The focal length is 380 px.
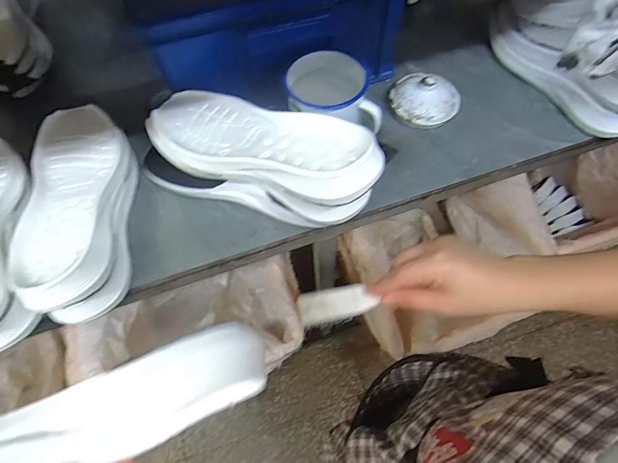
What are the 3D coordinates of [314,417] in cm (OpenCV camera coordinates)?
(2.1, 62.1, 125.2)

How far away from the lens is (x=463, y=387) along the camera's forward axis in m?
0.400

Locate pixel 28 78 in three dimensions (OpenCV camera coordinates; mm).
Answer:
(-398, -218, 558)

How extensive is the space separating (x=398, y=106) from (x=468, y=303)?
0.341 m

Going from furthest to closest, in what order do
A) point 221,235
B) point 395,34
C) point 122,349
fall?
1. point 122,349
2. point 395,34
3. point 221,235

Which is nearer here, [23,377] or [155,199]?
[155,199]

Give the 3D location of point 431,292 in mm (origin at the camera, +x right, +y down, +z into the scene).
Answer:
(108, 54, 325)

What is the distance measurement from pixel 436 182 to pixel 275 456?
1.087 m

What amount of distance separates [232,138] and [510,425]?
0.384 metres

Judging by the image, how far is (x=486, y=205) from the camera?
0.962 m

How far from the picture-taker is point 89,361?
32.08 inches

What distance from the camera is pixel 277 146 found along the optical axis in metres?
0.408

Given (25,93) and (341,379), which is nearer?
(25,93)

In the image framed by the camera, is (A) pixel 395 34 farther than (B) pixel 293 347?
No

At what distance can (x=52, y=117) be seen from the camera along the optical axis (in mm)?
518

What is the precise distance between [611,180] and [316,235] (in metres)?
1.206

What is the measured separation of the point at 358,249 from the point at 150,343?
62.9 cm

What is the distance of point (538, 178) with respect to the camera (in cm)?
136.4

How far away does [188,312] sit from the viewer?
112.8cm

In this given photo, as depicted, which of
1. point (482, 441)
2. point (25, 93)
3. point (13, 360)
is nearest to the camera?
point (482, 441)

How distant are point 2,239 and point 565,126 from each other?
740 mm

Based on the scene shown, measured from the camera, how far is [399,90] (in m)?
0.560

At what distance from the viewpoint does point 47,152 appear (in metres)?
0.497
